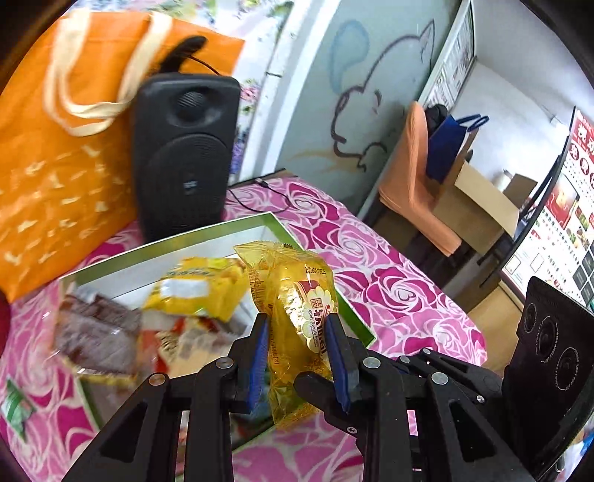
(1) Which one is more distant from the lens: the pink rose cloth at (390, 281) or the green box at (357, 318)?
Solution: The pink rose cloth.
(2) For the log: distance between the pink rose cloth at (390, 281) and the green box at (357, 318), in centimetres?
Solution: 19.1 centimetres.
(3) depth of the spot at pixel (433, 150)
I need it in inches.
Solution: 36.5 inches.
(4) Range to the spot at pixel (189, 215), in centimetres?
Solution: 24.8 centimetres.
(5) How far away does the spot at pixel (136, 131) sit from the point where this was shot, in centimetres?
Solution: 14.5 centimetres.
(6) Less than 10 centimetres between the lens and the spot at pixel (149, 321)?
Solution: No.
